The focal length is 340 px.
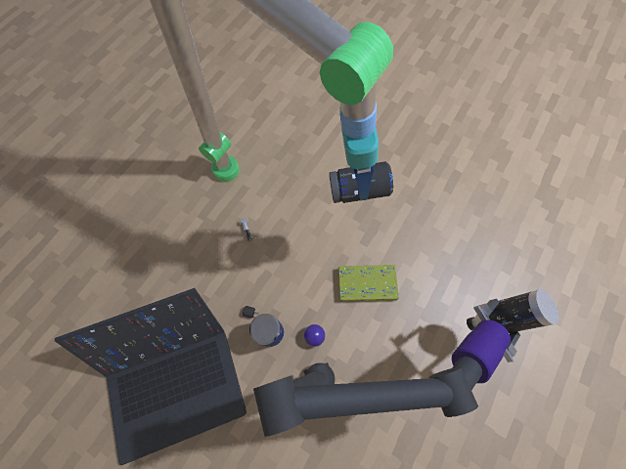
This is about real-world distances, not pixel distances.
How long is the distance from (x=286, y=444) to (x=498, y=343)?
552mm

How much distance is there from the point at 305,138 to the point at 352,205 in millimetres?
291

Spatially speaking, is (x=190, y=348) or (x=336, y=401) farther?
(x=190, y=348)

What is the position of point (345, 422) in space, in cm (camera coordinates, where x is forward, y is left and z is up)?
(85.4, -8.1, -46.7)

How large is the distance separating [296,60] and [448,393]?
1.19m

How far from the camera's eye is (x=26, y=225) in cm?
106.0

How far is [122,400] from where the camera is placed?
86.9cm

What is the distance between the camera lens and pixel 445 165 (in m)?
1.11

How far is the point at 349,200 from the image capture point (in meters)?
0.67

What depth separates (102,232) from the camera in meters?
1.05

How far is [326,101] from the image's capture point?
3.962 feet

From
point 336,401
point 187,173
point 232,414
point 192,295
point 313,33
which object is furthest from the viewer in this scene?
point 187,173

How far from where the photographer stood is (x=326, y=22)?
15.60 inches

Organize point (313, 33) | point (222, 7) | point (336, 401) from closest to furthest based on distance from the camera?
point (313, 33), point (336, 401), point (222, 7)

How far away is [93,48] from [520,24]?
5.381ft

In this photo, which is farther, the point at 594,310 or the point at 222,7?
the point at 222,7

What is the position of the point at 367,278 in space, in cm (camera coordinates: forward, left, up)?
(95.1, -15.0, -12.3)

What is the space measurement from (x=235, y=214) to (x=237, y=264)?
6.31 inches

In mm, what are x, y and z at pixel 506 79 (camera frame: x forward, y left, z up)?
(1227, -689, 553)

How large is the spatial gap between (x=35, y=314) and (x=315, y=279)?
2.588 feet

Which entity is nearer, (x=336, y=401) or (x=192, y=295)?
(x=336, y=401)

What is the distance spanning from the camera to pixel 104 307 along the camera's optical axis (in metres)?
0.97

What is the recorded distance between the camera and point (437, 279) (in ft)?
3.20
